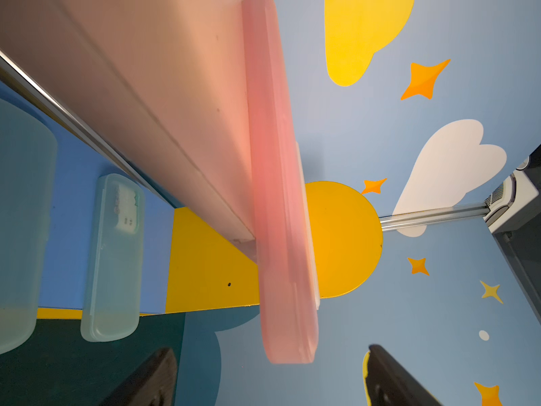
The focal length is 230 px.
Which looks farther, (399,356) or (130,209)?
(399,356)

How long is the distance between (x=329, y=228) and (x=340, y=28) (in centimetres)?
26.3

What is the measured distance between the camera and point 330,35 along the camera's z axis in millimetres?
314

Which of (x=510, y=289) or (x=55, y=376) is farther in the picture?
(x=510, y=289)

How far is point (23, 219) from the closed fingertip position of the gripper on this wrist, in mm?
271

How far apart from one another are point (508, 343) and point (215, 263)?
0.713m

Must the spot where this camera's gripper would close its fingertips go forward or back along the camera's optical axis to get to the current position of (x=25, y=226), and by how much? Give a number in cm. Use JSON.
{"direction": "forward", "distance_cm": 12.6}

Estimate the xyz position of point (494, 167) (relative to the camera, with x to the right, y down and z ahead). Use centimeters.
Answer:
(52.3, -7.6, 53.5)

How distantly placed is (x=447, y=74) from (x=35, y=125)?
0.535m

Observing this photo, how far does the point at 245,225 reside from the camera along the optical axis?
0.091 m

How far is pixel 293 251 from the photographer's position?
0.097m

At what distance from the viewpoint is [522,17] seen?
0.304 meters

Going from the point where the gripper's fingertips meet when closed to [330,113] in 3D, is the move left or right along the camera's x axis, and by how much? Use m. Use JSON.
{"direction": "right", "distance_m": 0.103}

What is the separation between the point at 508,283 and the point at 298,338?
794mm

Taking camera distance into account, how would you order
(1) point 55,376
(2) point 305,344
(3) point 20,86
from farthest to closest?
(1) point 55,376 > (3) point 20,86 > (2) point 305,344

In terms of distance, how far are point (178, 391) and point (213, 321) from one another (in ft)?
0.639

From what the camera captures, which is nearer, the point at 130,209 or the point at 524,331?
the point at 130,209

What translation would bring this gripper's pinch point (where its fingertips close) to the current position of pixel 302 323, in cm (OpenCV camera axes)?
(1.3, -1.1, -0.1)

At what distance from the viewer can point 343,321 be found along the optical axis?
2.050ft

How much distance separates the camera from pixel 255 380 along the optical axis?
1.997 feet

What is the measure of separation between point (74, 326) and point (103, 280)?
198 mm

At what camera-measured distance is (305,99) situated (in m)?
0.385

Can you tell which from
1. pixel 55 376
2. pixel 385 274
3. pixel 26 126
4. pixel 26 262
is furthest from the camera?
pixel 385 274

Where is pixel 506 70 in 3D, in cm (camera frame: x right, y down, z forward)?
(35.3, -18.4, 35.5)

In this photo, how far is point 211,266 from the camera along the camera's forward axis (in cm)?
41.7

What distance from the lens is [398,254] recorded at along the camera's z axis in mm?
676

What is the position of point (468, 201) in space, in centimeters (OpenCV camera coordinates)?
(57.2, -0.1, 65.3)
